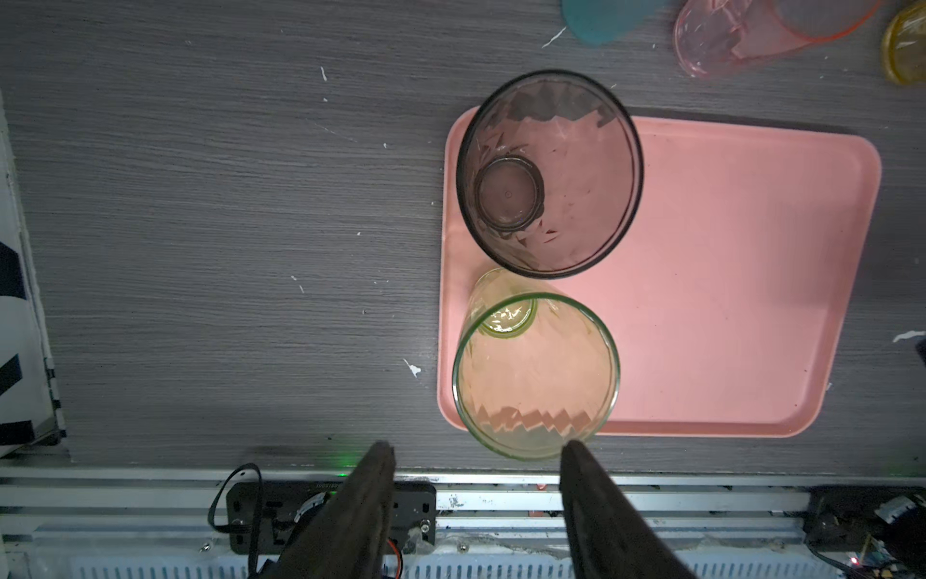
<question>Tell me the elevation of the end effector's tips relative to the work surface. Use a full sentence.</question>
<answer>The fingertips are 0.203 m off the work surface.</answer>
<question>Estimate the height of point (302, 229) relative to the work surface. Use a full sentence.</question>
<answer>Relative to the work surface, the height of point (302, 229) is 0.000 m.</answer>
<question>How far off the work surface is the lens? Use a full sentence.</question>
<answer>The lens's height over the work surface is 0.286 m.</answer>
